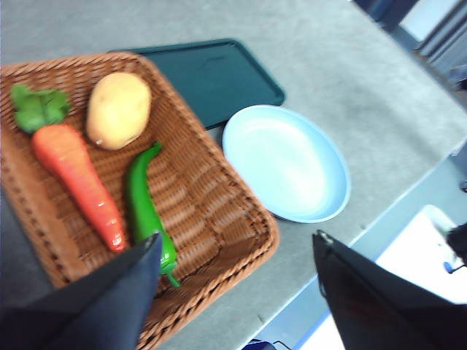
Depth reading at the brown wicker basket?
Answer: It's roughly 363mm from the lens.
Quick one: is the tan potato under 150mm wide?
Answer: Yep
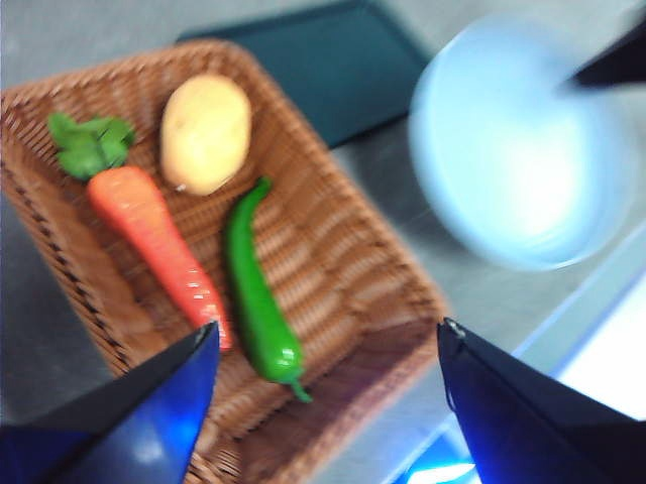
Depth reading at the wicker basket?
Answer: It's roughly 343mm from the lens.
Quick one: is the potato under 95mm wide?
Answer: Yep
